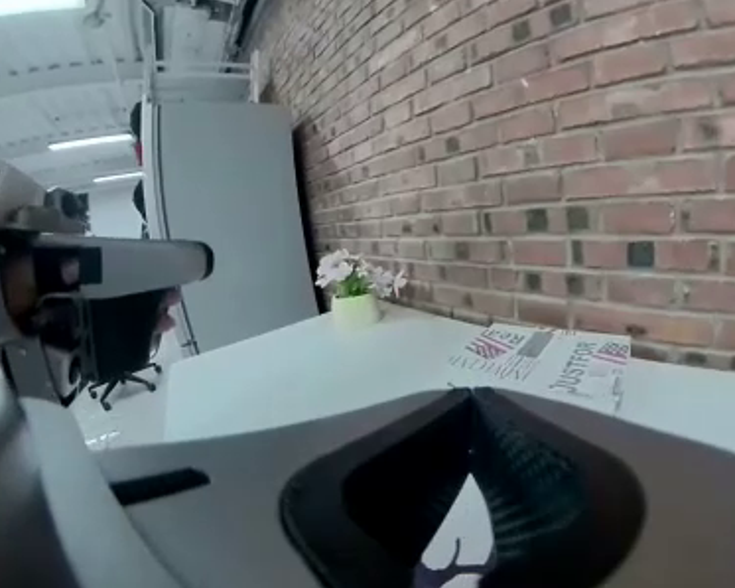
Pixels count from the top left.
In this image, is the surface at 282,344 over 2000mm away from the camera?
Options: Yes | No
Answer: No
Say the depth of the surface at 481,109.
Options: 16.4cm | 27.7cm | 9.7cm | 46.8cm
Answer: 46.8cm
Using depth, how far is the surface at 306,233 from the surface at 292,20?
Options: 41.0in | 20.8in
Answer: 41.0in
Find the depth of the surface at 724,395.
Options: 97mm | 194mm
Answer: 194mm
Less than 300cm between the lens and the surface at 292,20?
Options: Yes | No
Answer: Yes
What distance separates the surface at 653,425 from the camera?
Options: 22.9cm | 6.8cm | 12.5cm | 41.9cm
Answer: 22.9cm
